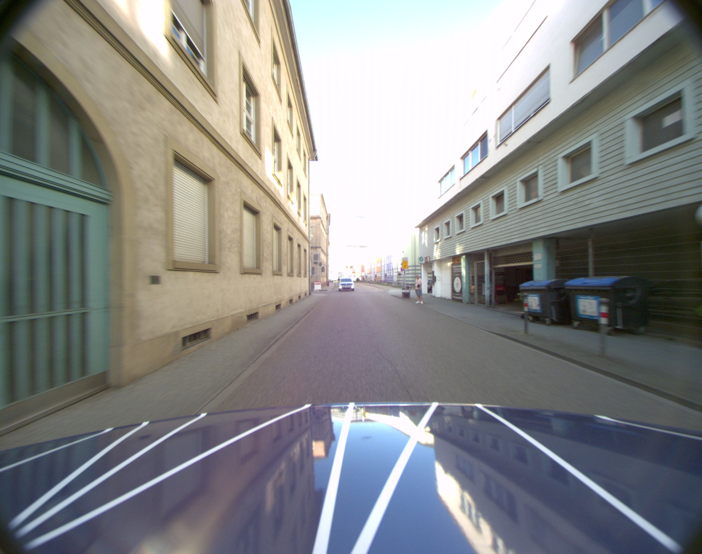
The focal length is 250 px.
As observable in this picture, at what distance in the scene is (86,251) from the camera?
3.31 meters

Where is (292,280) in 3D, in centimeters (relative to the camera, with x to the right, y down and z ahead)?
(-347, 4, 1440)

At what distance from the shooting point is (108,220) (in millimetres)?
3462

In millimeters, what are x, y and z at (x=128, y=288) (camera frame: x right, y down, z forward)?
(-3348, 127, 3681)

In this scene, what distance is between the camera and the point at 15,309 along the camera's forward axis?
2.67m

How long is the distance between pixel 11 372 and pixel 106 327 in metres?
0.94

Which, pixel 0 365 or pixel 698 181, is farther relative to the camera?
pixel 698 181

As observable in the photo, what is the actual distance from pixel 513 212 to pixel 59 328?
1287cm

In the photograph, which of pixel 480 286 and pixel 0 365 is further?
pixel 480 286

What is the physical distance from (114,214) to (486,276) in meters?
14.0

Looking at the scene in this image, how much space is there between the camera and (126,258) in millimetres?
3658

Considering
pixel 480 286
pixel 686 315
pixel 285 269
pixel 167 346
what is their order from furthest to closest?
pixel 480 286 > pixel 285 269 > pixel 686 315 > pixel 167 346

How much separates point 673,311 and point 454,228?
10988mm

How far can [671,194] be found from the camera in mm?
5180

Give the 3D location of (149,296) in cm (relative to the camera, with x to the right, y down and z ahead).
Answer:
(-335, 28, 407)

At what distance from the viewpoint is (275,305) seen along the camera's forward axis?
1040cm

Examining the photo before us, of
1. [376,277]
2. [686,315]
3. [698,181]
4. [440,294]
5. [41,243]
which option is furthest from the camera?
[376,277]

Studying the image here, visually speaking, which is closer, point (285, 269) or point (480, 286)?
point (285, 269)

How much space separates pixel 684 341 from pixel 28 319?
42.8 feet

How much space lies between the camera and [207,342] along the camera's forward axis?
567 centimetres

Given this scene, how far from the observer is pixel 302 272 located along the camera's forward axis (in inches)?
699

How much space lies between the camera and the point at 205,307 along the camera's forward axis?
18.3 ft

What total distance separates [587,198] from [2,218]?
11.3m
